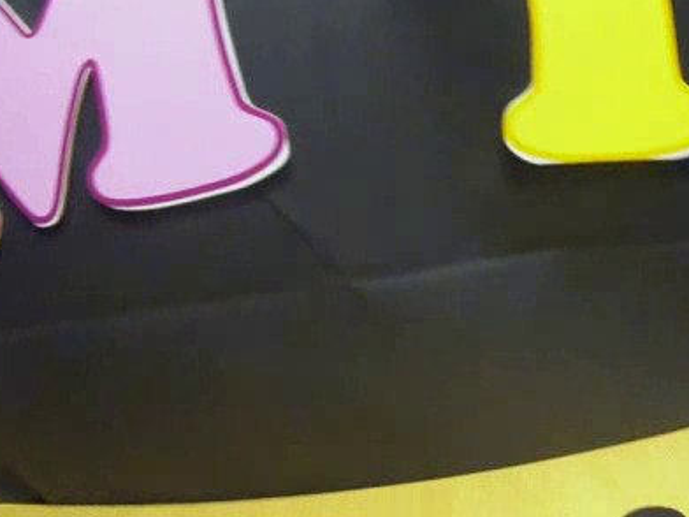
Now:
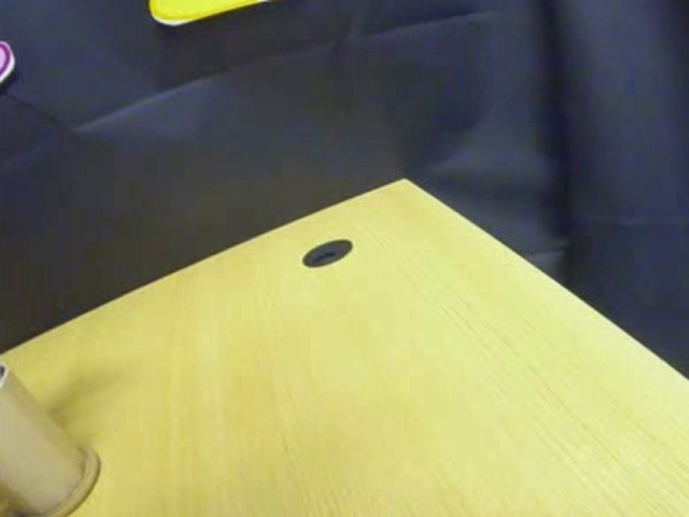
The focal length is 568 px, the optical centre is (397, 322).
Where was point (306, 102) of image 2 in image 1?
[671, 309]
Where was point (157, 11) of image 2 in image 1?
[512, 135]
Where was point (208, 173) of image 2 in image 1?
[522, 378]
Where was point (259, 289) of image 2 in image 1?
out of view
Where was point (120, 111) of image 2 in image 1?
[428, 270]
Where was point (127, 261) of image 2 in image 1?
[374, 461]
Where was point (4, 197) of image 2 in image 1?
[223, 343]
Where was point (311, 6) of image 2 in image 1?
out of view
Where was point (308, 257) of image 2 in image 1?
out of view
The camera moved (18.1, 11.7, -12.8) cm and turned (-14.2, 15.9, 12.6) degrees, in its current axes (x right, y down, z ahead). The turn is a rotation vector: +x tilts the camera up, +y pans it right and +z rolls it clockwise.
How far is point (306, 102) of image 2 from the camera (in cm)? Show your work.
Match in image 1: (671, 309)
Lens distortion: too large to triangulate
Depth ~ 57.7 cm
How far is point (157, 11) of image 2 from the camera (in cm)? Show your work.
Match in image 1: (512, 135)
Lens distortion: too large to triangulate
Depth ~ 45.2 cm
